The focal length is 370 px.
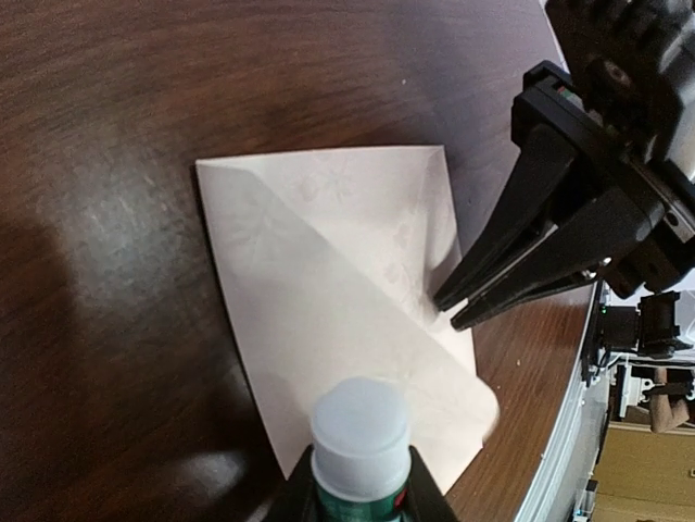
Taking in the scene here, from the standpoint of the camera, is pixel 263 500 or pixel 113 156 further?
pixel 263 500

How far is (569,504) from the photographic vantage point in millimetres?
468

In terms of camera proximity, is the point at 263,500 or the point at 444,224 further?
the point at 444,224

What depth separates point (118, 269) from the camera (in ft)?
0.216

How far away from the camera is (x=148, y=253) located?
0.071 metres

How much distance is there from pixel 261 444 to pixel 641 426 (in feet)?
10.501

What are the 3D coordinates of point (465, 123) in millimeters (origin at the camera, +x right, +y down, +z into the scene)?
(56, -77, 174)

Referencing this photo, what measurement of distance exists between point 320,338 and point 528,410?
0.218 m

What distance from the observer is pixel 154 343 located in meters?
0.071

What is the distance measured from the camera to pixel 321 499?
64mm

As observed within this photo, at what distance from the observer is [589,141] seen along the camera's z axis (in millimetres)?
104

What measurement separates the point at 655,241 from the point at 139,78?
6.63 inches

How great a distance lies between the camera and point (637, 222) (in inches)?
3.63

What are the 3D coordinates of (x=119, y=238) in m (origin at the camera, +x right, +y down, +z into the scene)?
(-0.050, -0.007, 0.066)

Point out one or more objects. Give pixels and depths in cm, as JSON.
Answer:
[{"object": "glue stick", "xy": [363, 434], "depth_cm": 5.5}, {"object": "envelope", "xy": [327, 306], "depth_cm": 10.6}]

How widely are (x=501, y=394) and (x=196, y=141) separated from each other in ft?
0.675

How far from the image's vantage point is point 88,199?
0.061 metres

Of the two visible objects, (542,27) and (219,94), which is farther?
(542,27)
